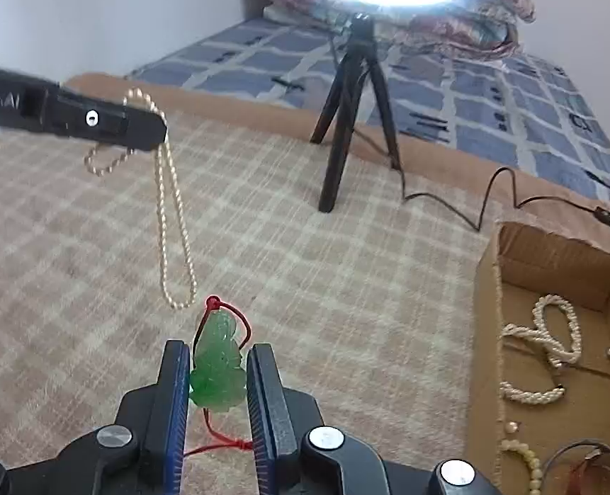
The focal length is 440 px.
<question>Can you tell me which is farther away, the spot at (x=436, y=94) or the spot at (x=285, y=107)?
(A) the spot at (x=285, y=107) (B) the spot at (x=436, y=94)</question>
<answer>B</answer>
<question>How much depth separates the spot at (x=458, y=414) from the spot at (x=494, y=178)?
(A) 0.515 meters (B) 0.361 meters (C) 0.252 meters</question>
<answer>C</answer>
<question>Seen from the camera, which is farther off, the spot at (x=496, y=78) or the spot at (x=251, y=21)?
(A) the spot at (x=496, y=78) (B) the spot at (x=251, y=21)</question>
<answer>B</answer>
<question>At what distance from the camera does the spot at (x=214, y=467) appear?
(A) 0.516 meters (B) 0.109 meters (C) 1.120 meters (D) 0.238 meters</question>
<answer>D</answer>
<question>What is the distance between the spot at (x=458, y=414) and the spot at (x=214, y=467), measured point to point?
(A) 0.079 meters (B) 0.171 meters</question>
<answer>B</answer>
